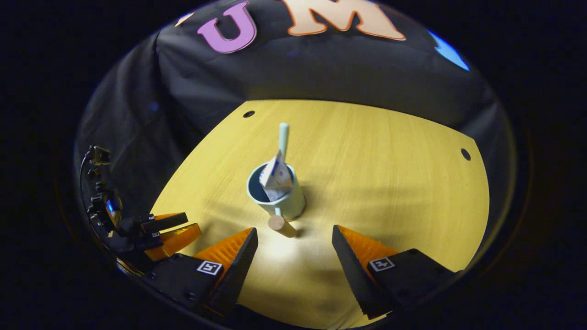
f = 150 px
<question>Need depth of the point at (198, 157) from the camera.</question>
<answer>49.2 centimetres.</answer>
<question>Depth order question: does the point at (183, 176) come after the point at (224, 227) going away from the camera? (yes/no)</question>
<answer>Yes.</answer>
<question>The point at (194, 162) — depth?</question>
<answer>47.9 centimetres.</answer>
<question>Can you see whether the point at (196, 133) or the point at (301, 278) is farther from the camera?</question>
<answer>The point at (196, 133).</answer>
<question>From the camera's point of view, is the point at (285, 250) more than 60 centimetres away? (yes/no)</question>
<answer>No.</answer>
